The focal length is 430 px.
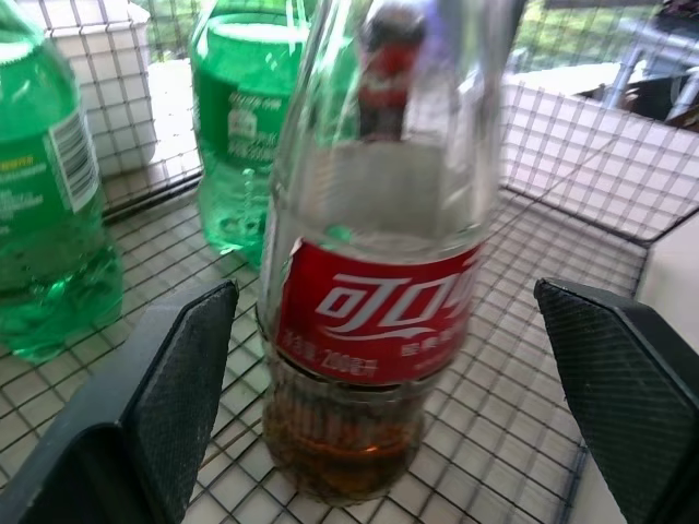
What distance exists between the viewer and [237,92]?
0.499 feet

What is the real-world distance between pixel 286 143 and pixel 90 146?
94 mm

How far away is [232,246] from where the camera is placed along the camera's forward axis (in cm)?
21.6

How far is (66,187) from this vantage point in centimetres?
13.2

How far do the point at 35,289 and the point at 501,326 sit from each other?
0.196m

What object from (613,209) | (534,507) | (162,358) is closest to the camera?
(162,358)

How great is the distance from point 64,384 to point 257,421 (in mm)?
77

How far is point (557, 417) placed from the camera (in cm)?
17.8

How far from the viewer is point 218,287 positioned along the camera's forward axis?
9.5 cm

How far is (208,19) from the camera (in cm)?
15.6

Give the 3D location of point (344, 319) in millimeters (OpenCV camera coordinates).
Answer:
(-1, 11, 85)

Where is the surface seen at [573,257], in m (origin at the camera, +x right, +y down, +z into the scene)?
(0.137, -0.004, 0.263)

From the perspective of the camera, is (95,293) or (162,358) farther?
(95,293)

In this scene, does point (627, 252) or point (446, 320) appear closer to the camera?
point (446, 320)

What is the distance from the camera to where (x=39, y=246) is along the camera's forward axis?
0.440 ft

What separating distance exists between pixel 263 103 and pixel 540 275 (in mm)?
180

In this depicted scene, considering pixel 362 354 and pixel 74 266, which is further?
pixel 74 266

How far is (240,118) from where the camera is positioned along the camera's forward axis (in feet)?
0.517

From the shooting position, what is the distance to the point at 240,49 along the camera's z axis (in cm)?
14.9

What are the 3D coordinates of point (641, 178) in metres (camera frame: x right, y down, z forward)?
(0.229, -0.068, 0.336)

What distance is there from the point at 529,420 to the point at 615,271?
13.2 centimetres

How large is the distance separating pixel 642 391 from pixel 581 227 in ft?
0.822

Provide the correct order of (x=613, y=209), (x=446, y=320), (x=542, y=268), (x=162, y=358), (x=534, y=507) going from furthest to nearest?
(x=613, y=209) → (x=542, y=268) → (x=534, y=507) → (x=446, y=320) → (x=162, y=358)
